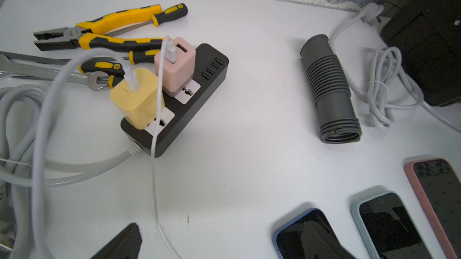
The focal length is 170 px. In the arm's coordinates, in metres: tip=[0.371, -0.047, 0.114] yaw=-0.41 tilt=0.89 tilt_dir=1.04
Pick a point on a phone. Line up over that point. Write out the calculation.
Phone: pixel (398, 252)
Spot straight below the gripper: (208, 224)
Gap right in the image ≈ 0.217 m
Gap up in the image ≈ -0.030 m
Image right, in the arm's axes = (cos(yaw), sin(yaw)) = (cos(-0.41), sin(-0.41)) = (0.917, -0.399)
Image up, in the arm's axes = (-sin(yaw), cos(yaw)) = (0.399, 0.917)
Move = gap right * image right + gap up * image up = 0.217 * (0.917, -0.399) + (-0.030) * (0.399, 0.917) = (0.187, -0.114) m
Target = tip + move = (0.371, -0.047) + (0.187, -0.114) = (0.558, -0.161) m
Length of the move = sqrt(0.187^2 + (-0.114)^2) = 0.219 m
Already lined up (within 0.02 m)? 0.219 >= 0.02, so no
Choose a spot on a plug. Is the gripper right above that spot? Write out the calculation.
Plug: pixel (178, 71)
Spot straight below the gripper: (208, 224)
Gap right in the image ≈ -0.039 m
Gap up in the image ≈ 0.128 m
Image right, in the arm's axes = (cos(yaw), sin(yaw)) = (cos(-0.41), sin(-0.41)) = (0.917, -0.399)
Image up, in the arm's axes = (-sin(yaw), cos(yaw)) = (0.399, 0.917)
Move = gap right * image right + gap up * image up = -0.039 * (0.917, -0.399) + 0.128 * (0.399, 0.917) = (0.015, 0.133) m
Target = tip + move = (0.371, -0.047) + (0.015, 0.133) = (0.386, 0.086) m
Length of the move = sqrt(0.015^2 + 0.133^2) = 0.134 m
Lined up (within 0.02 m)? 0.134 >= 0.02, so no
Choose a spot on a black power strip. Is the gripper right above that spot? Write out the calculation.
Black power strip: pixel (212, 62)
Spot straight below the gripper: (208, 224)
Gap right in the image ≈ -0.003 m
Gap up in the image ≈ 0.183 m
Image right, in the arm's axes = (cos(yaw), sin(yaw)) = (cos(-0.41), sin(-0.41)) = (0.917, -0.399)
Image up, in the arm's axes = (-sin(yaw), cos(yaw)) = (0.399, 0.917)
Move = gap right * image right + gap up * image up = -0.003 * (0.917, -0.399) + 0.183 * (0.399, 0.917) = (0.070, 0.169) m
Target = tip + move = (0.371, -0.047) + (0.070, 0.169) = (0.441, 0.122) m
Length of the move = sqrt(0.070^2 + 0.169^2) = 0.183 m
Lined up (within 0.02 m)? 0.183 >= 0.02, so no
